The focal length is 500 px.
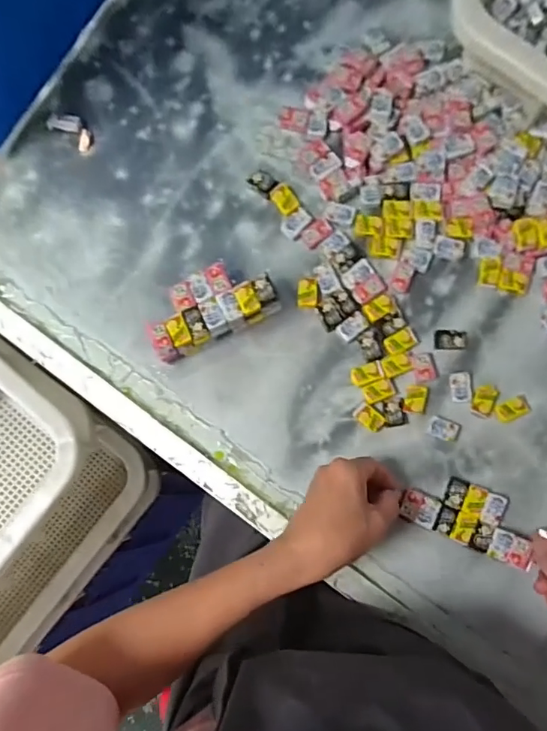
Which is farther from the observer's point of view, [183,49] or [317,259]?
[183,49]

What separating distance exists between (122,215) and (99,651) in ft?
1.294

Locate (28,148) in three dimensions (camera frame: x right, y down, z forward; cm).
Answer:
(-23.7, -19.9, 54.4)

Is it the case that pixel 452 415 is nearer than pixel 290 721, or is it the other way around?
pixel 290 721

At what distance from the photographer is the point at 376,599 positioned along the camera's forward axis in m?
0.414

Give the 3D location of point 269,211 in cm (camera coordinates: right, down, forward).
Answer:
(-0.3, -13.5, 51.3)

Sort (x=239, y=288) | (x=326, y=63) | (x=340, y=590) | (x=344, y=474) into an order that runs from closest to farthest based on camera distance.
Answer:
(x=344, y=474) < (x=340, y=590) < (x=239, y=288) < (x=326, y=63)

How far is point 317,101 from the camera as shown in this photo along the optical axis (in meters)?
0.528

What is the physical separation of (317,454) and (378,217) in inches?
8.87

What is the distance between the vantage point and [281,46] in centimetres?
55.9

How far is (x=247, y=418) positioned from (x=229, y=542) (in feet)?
0.501

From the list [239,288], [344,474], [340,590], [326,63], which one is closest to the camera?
[344,474]

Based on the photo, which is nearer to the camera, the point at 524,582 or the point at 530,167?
the point at 524,582

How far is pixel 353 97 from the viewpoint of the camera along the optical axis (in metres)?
0.517

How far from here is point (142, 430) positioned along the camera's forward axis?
1.527 ft

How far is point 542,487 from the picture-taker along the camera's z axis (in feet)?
1.439

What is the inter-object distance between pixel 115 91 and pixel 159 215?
13.4 centimetres

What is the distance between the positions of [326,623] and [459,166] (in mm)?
430

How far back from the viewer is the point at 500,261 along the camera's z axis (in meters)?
0.480

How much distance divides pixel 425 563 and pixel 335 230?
0.316 m

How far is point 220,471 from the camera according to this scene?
45.4 cm

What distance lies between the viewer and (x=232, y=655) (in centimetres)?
34.8

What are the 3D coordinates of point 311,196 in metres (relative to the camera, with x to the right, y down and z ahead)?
(0.036, -0.148, 0.513)
